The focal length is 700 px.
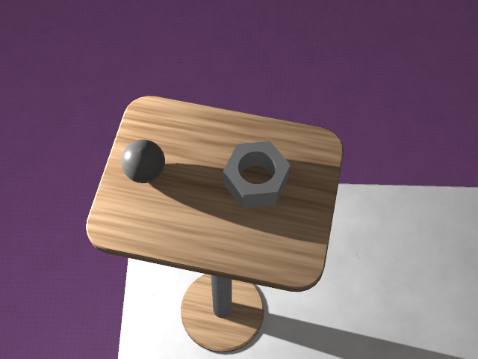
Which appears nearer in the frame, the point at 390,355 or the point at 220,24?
the point at 390,355

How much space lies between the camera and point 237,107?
1.772 meters

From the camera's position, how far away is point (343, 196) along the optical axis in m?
0.794

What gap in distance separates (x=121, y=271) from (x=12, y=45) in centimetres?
71.6

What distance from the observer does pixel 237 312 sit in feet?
2.364

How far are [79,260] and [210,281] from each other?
2.963 ft

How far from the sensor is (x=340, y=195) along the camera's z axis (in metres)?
0.794

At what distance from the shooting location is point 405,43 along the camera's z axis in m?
1.875

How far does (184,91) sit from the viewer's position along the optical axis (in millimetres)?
1793

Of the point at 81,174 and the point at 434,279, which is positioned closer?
the point at 434,279

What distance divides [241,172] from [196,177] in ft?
0.104

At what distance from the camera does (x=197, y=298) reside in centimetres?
72.7

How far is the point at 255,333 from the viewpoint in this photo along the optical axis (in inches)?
28.02

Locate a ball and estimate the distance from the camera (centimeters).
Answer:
(143, 161), 45.3 centimeters

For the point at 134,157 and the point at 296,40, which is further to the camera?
the point at 296,40

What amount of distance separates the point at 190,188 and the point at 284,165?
66mm

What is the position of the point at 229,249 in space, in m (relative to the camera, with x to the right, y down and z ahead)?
(-0.006, 0.045, 0.454)

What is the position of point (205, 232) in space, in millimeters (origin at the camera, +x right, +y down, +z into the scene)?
(-22, 35, 460)
